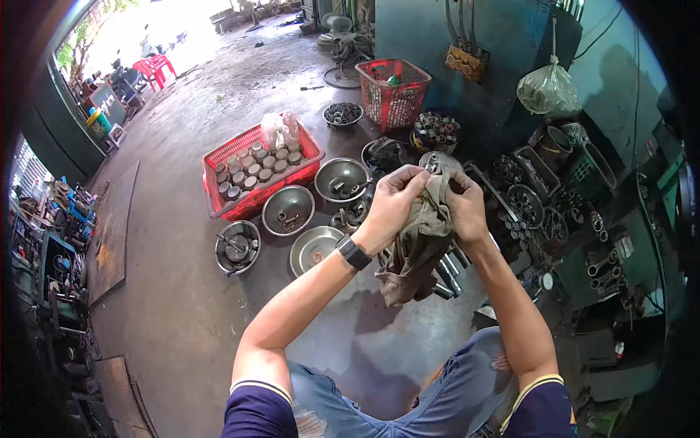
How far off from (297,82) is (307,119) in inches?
18.66

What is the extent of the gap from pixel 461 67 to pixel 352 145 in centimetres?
57.7

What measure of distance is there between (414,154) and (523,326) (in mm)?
702

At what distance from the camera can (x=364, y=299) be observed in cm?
66.0

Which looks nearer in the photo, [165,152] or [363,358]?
[363,358]

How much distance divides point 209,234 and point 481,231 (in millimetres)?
913

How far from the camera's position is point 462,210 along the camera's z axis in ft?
0.88

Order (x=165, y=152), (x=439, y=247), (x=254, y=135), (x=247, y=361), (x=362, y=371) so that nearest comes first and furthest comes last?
(x=247, y=361) → (x=439, y=247) → (x=362, y=371) → (x=254, y=135) → (x=165, y=152)

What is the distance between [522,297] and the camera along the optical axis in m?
0.23

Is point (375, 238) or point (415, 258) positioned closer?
point (375, 238)

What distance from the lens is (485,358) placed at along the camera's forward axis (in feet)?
0.84

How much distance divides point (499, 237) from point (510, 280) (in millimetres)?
539

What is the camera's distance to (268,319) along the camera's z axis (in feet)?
0.89

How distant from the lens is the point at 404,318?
627 mm

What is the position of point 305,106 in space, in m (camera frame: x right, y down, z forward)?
(-0.265, -0.639, 1.121)

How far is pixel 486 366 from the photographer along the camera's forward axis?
249mm

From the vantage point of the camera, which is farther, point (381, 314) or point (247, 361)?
point (381, 314)

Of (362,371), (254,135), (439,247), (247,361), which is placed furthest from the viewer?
(254,135)

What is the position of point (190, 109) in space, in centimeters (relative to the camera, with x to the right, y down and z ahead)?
(-130.4, -89.8, 128.7)

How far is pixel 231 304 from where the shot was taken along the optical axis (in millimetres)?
683

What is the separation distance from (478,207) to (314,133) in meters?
0.91

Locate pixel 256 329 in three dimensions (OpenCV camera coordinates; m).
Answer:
(-0.134, 0.152, 0.266)

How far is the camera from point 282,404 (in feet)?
0.59
